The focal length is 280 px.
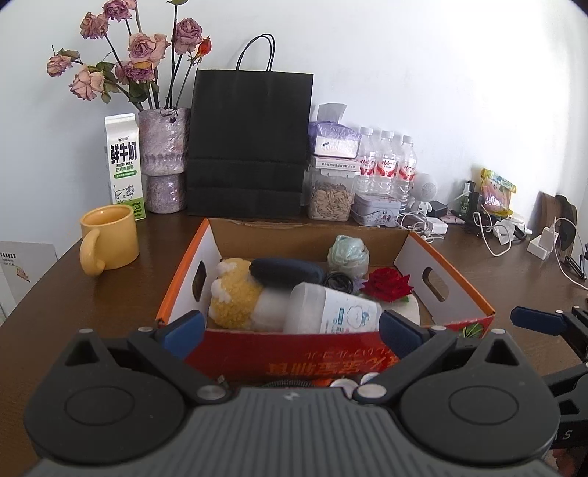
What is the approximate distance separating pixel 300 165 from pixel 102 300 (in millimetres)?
455

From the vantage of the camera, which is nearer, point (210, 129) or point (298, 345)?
point (298, 345)

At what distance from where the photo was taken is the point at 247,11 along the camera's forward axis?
0.492m

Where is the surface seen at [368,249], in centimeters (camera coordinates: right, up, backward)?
(12.5, -0.8, -43.9)

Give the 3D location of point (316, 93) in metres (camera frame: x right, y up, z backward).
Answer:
(0.060, 0.377, -0.610)

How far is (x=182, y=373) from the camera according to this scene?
6.6 cm

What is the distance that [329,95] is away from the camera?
616mm

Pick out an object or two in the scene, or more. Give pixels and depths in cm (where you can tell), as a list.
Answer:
- red cardboard box (323, 358): 21.6 cm
- brown table (55, 312)
- white bottle (330, 310): 23.0 cm
- yellow plush toy (235, 293): 26.2 cm
- red rose (389, 284): 30.2 cm
- dark pouch (287, 273): 26.4 cm

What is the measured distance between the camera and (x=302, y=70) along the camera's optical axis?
581mm

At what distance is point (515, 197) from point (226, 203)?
1.057 metres

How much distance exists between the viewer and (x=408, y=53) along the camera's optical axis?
1.882ft

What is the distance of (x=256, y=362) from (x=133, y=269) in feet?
0.905

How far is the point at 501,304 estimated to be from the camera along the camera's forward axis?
0.368 m

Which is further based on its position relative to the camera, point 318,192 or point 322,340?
point 318,192

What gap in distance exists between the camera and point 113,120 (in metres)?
0.438

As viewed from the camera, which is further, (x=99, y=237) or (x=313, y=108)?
(x=313, y=108)

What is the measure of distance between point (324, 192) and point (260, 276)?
37.6 cm

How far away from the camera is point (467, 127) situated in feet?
2.237
